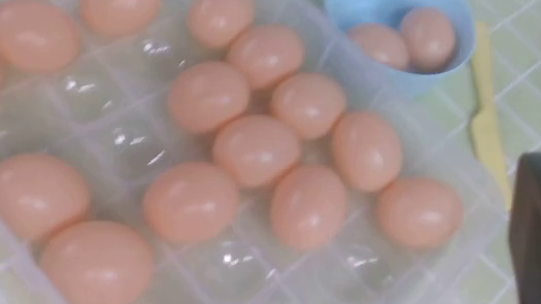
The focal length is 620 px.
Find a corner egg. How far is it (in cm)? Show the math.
Position in the image: (416, 211)
Opposite edges: (376, 213), (463, 213)
Span in pixels = 463 - 376 = 87 px
True span ~ 5.3 cm
Distance = focal length * true span / span in pixels = 620 * 5.3 / 87 = 37.8 cm
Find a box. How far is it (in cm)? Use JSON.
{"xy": [103, 117], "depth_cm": 39.0}
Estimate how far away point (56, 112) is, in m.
0.383
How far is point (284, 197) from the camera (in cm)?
36.5
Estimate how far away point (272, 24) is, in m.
0.441
